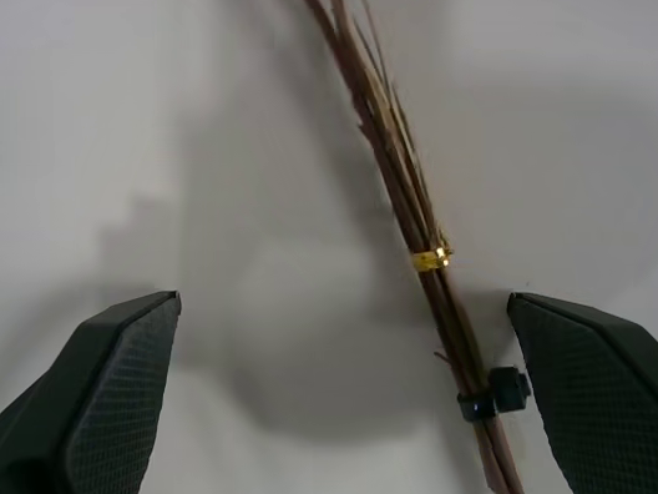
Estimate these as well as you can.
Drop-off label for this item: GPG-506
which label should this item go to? Label GPG-506
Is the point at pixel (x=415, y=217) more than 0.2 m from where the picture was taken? Nope
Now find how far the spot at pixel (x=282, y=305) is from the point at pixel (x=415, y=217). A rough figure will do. A string stretched from the point at pixel (x=415, y=217) to the spot at pixel (x=282, y=305) would measure 0.04 m.
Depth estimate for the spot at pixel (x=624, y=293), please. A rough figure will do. The depth of the spot at pixel (x=624, y=293) is 0.11 m.
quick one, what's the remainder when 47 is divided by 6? The remainder is 5, since 6 times 7 is 42.
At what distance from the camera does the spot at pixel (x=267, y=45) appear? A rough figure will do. The camera sees the spot at pixel (x=267, y=45) at a depth of 0.12 m.
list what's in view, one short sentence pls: A bundle of thin brown stems held by a shiny gold tie and a black tie, a pale surface, and two dark gripper fingers.
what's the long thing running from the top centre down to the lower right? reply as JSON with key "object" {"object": "bundle of thin twigs or dried stems"}
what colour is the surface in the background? The surface is white, looking greyish where shadows fall.
